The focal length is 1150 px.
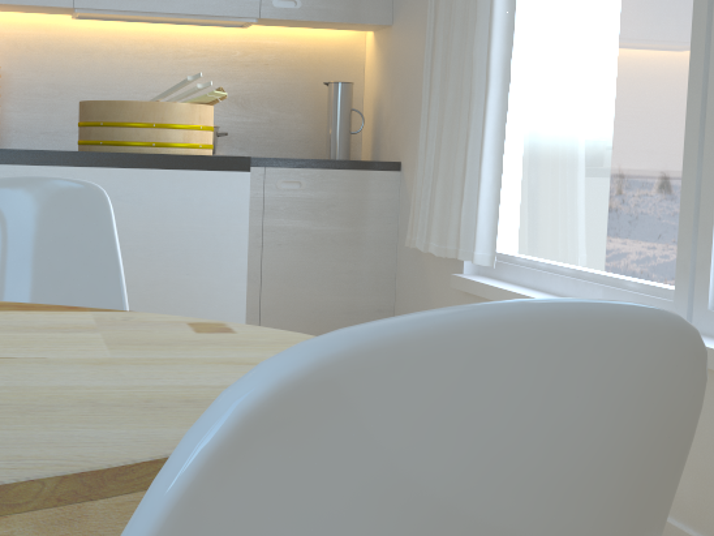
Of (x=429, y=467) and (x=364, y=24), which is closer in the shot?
(x=429, y=467)

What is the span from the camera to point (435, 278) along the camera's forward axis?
4.59m

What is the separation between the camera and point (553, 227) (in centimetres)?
385

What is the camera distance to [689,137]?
305 centimetres

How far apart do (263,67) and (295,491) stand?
5.15m

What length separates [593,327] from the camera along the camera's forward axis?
17.1 inches

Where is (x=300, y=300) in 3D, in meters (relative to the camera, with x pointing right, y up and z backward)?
(-0.24, -0.14, -4.94)

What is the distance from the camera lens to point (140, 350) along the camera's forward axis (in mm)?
1289

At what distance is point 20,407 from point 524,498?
2.12ft

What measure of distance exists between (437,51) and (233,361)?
10.7 feet

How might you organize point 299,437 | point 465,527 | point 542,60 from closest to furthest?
point 299,437 < point 465,527 < point 542,60

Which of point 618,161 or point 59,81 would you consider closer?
point 618,161

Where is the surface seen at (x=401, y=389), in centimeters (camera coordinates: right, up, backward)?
(1, -4, -37)

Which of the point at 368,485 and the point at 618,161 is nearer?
the point at 368,485

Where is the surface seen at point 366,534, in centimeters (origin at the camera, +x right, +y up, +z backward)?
(0, -9, -38)

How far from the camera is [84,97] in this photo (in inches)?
203

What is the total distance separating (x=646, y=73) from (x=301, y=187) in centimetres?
190

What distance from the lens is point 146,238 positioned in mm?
2939

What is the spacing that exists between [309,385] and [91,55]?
505 cm

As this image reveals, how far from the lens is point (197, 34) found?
529 cm

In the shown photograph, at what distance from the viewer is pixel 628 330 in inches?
17.7

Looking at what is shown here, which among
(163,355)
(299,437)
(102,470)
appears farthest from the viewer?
(163,355)

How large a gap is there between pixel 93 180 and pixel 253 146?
256cm
